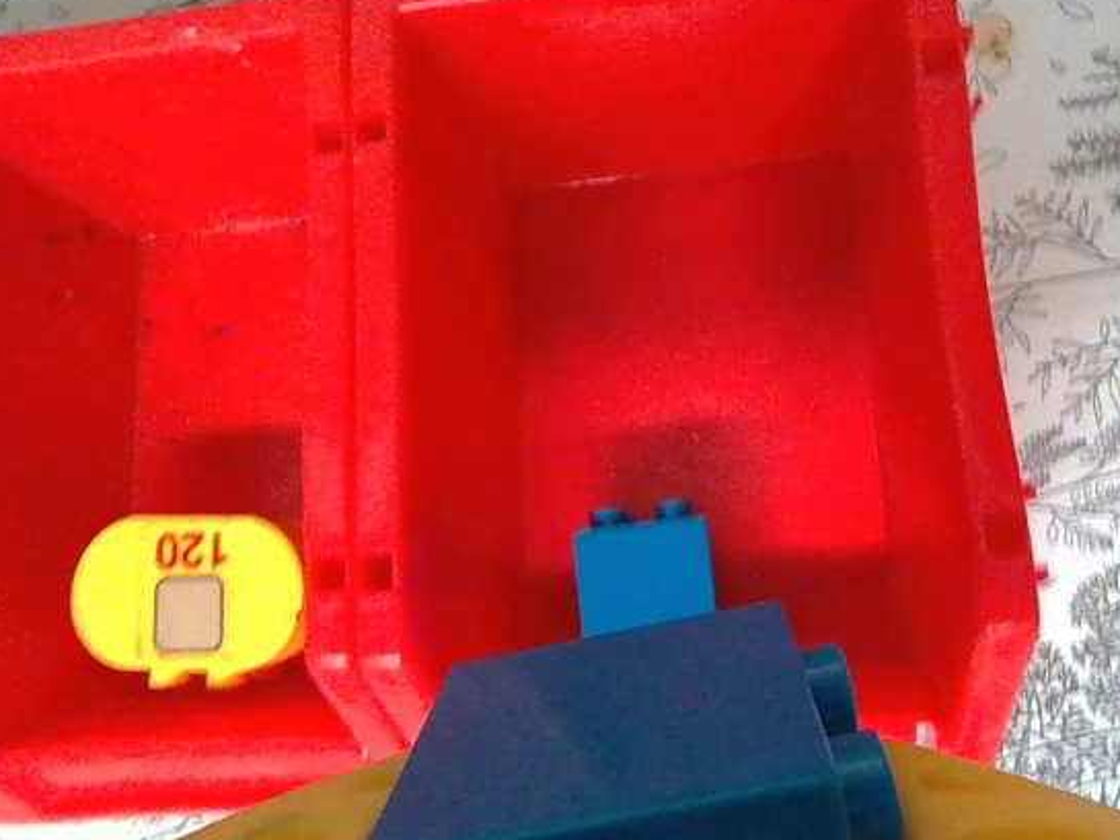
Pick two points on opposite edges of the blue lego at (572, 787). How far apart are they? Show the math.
Physical size ~ 4.4 cm
Edge pixels: (395, 787), (892, 787)
Apparent size = 892 - 395 = 497 px
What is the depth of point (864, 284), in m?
0.22
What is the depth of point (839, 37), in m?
0.17
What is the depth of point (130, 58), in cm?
17.0
